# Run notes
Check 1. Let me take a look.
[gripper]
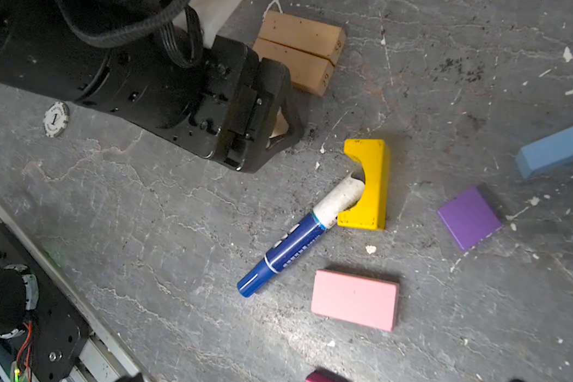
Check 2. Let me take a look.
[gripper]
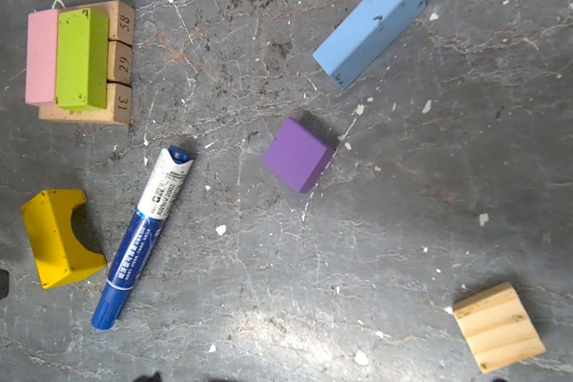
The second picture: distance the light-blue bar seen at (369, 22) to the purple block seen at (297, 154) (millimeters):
74
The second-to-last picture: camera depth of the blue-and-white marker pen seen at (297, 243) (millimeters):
274
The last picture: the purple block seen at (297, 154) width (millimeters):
33
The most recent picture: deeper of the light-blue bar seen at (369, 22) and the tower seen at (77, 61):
tower
